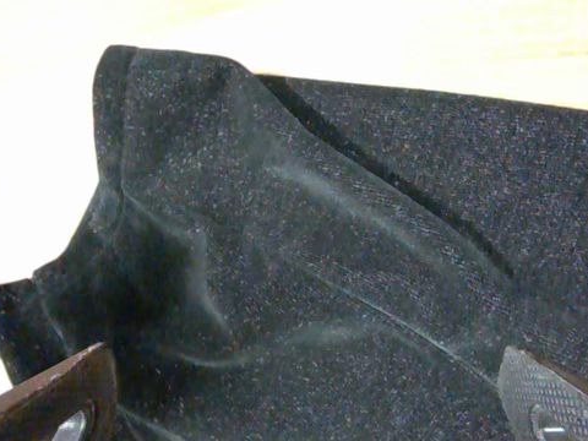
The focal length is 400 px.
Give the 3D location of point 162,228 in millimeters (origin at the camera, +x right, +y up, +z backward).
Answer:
(-133, -8, -413)

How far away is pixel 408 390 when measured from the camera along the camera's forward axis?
0.297 m

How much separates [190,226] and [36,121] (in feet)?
1.056

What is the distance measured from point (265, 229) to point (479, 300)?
188mm

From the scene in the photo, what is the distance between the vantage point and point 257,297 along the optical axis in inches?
14.03

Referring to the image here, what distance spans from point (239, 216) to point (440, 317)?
0.198 metres

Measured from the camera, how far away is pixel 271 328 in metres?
0.350

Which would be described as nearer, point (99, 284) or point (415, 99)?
point (415, 99)

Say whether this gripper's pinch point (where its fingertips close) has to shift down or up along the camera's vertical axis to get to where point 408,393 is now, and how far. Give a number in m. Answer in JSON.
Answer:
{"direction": "down", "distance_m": 0.097}

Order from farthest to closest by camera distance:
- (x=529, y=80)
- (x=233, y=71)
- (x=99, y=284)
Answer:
(x=99, y=284) > (x=233, y=71) > (x=529, y=80)

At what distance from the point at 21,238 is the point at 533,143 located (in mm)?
587

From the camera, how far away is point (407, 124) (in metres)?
0.331

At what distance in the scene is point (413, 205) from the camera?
1.007 feet

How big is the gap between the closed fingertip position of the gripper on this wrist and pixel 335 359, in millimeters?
244

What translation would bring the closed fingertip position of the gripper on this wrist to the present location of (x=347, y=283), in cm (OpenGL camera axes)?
(3.8, -1.7, -22.8)

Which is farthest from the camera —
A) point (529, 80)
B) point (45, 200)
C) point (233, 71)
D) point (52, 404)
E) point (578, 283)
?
point (45, 200)

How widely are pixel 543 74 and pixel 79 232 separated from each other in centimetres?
49.6

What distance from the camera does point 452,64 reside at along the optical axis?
321 millimetres

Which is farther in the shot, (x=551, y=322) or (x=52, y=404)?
(x=551, y=322)

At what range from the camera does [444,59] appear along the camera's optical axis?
32.5 centimetres

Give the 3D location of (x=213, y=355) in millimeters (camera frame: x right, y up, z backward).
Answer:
(-73, -125, -372)

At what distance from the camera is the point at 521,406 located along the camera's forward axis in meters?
0.085

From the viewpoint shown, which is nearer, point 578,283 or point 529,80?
point 578,283

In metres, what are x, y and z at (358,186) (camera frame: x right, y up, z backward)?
(0.053, 0.028, -0.324)

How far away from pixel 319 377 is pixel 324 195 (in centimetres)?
15.2

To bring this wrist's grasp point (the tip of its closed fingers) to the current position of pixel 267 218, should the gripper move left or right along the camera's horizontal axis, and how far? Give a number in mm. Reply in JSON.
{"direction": "left", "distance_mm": 29}

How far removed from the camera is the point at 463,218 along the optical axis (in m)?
0.296
